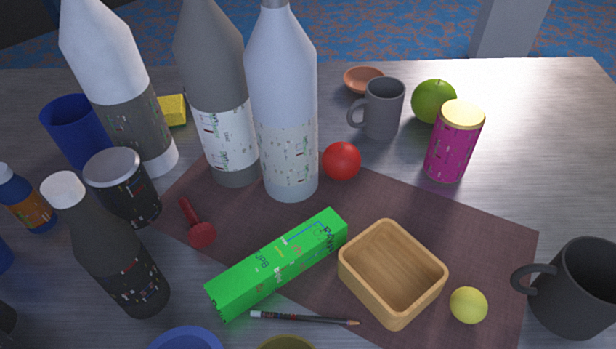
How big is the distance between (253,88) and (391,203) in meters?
0.28

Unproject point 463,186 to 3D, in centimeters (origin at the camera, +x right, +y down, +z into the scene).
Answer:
(24.7, 1.9, 62.2)

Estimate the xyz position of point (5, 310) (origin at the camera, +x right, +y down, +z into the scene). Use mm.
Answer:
(-369, 165, 476)

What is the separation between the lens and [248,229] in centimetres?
57.9

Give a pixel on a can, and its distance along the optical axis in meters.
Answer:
[123, 186], 0.513 meters

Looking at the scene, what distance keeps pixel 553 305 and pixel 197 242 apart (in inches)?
17.64

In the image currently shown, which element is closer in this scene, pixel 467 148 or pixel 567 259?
pixel 567 259

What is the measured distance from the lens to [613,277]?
456 millimetres

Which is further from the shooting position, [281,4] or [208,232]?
[208,232]

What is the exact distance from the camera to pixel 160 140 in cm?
61.8

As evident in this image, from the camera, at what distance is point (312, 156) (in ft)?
1.83

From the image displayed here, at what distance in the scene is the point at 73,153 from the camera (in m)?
0.64

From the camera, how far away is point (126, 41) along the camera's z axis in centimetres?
50.4

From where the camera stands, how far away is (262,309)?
0.50m

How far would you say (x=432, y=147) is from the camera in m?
0.60

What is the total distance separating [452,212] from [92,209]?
18.75 inches

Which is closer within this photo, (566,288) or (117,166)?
(566,288)

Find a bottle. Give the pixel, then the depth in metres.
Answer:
(283, 102), 0.463 metres

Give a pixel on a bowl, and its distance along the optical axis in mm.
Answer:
(360, 77), 817 mm

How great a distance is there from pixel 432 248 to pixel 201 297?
32.2 cm

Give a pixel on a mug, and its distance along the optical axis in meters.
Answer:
[76,134], 0.611 meters
